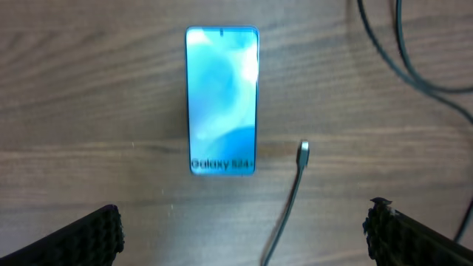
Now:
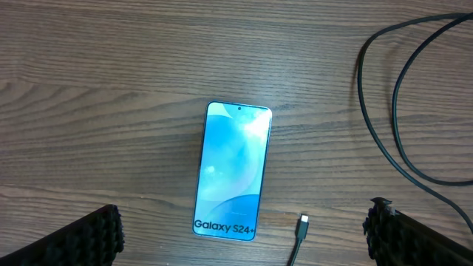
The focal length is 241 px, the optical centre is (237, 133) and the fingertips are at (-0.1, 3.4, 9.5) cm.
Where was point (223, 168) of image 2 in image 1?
[213, 104]
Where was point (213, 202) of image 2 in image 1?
[208, 141]
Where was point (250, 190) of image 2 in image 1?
[244, 123]
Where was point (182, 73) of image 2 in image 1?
[151, 0]
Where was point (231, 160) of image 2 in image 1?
[220, 94]
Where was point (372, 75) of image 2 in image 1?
out of view
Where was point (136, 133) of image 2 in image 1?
[113, 77]
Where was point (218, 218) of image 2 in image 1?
[215, 156]
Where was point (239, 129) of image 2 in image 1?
[225, 58]
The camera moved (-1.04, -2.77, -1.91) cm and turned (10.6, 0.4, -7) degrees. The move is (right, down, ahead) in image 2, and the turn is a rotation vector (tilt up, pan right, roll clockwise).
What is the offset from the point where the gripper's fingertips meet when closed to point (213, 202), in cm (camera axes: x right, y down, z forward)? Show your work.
In image 1: (208, 141)
Lens distortion: small, but the shift is too small to rely on once the turn is undone
Depth by eye ≈ 27.8 cm
Right of the camera = (x - centre x) × depth / focal length = (213 - 237) × 27.8 / 241 = -2.8 cm
Down from the camera = (y - centre y) × depth / focal length = (202 - 133) × 27.8 / 241 = 8.0 cm
Offset = (right, down, depth) - fingertips = (-2.8, 8.0, 27.8) - (-0.1, 3.4, 9.5) = (-2.7, 4.6, 18.3) cm
Between the fingers? no
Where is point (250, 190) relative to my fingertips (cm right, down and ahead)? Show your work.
In image 1: (244, 123)
Lens distortion: small
Without the rotation = (244, 123) rotated by (-10.6, -0.4, 7) degrees = (241, 169)
Shift in y = 169 - 190 = -21 px
Pixels from centre = 169 - 133 = 36 px
Depth = (focal length × move down - pixels from centre × move ahead) / shift = (241 × (-2.77) - 36 × (-1.91)) / (-21) = (-667.57 - (-68.76)) / (-21) = -598.81 / (-21) = 28.5 cm
Right of the camera = (x - centre x) × depth / focal length = (250 - 237) × 28.5 / 241 = 1.5 cm
Down from the camera = (y - centre y) × depth / focal length = (190 - 133) × 28.5 / 241 = 6.7 cm
Offset = (right, down, depth) - fingertips = (1.5, 6.7, 28.5) - (-0.1, 3.4, 9.5) = (1.6, 3.3, 19.0) cm
Between the fingers? no
